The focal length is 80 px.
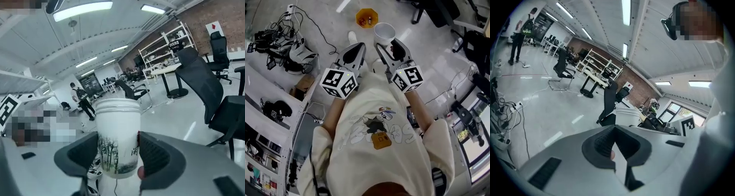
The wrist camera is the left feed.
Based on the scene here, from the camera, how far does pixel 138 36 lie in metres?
4.231

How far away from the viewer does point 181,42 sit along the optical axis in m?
2.193

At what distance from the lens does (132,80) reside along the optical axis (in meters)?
5.975

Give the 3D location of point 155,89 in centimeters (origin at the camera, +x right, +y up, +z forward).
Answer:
(125.4, 32.7, 282.4)

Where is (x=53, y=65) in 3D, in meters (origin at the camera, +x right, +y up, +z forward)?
(-3.041, 1.435, 2.500)

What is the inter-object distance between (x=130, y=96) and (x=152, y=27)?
4.252 meters

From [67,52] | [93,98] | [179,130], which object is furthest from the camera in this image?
[93,98]

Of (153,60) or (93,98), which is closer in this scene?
(153,60)

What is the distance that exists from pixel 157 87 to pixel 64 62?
431.4cm

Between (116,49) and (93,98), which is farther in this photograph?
(93,98)

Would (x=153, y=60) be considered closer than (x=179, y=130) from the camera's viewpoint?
No

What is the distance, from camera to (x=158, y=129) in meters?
1.191

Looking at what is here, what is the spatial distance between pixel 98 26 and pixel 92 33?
339 mm

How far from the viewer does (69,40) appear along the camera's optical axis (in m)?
1.882

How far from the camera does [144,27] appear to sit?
3.093 m

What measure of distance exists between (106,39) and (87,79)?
347.7 cm

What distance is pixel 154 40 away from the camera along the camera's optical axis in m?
3.808

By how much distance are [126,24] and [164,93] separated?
3.242 meters

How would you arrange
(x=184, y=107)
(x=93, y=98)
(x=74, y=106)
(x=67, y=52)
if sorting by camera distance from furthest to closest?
(x=93, y=98) > (x=74, y=106) > (x=67, y=52) > (x=184, y=107)

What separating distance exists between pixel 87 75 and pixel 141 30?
488.8cm

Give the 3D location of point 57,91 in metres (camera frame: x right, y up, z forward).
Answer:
(-4.513, 0.437, 4.390)

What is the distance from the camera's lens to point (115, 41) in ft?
11.980

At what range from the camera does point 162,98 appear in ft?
6.540
